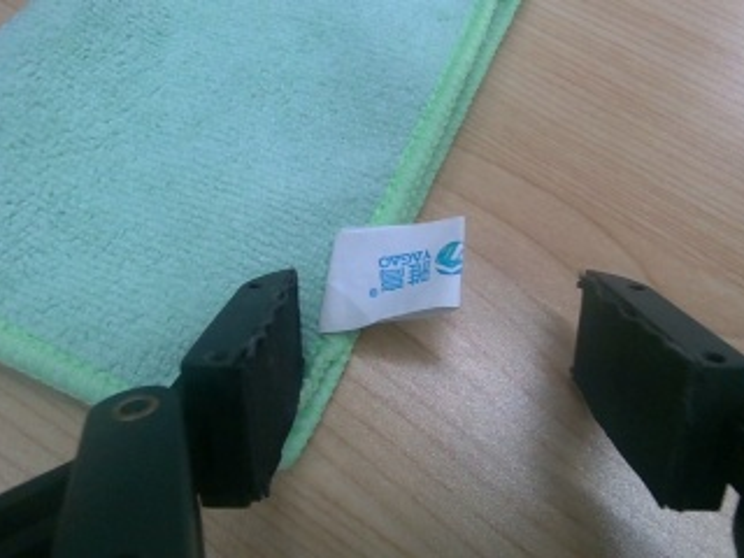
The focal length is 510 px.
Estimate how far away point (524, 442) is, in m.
0.103
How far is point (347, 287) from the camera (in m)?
0.112
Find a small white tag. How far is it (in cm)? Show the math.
Pixel: (396, 263)
Opposite edges: (328, 281), (462, 267)
Span in pixels = √((462 − 328)² + (281 − 267)²) = 135 px
Physical span ≈ 3.0 cm
Distance = focal length × physical span ÷ span in pixels = 510 × 3.0 ÷ 135 = 11.3 cm
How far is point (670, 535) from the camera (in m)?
0.096
